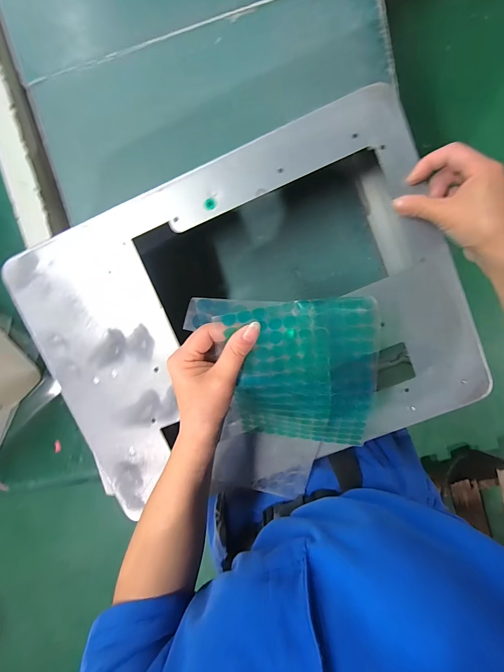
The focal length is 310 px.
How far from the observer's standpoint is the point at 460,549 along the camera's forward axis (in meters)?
0.21

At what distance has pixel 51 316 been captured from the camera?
0.35 m

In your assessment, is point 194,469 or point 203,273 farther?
point 203,273

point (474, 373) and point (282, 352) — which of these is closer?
point (282, 352)

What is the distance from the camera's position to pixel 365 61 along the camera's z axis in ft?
1.31

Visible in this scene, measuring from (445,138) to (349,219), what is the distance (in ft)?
3.65

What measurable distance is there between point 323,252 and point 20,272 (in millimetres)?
382

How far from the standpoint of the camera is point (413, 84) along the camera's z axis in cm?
113.5

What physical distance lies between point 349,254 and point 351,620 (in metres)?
0.39

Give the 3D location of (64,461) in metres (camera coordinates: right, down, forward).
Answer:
(-0.319, 0.212, 0.530)

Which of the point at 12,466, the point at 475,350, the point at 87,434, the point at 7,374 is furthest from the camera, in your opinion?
the point at 12,466

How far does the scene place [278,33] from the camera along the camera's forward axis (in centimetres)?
40.0

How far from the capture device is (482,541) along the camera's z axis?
8.47 inches

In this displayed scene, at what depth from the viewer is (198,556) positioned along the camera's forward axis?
0.31 meters

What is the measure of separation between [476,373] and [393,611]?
25.5 cm

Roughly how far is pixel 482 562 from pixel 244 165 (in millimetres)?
366

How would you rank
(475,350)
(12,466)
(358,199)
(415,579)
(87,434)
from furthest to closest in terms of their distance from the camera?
(12,466), (358,199), (87,434), (475,350), (415,579)

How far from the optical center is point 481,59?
99.8cm

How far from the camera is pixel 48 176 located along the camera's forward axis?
0.45 meters

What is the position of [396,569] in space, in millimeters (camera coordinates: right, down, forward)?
(89, 142, 194)

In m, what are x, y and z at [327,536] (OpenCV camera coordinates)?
(0.054, 0.142, 0.224)

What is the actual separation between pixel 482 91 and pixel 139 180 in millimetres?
1294

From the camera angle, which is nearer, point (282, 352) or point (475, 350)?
point (282, 352)
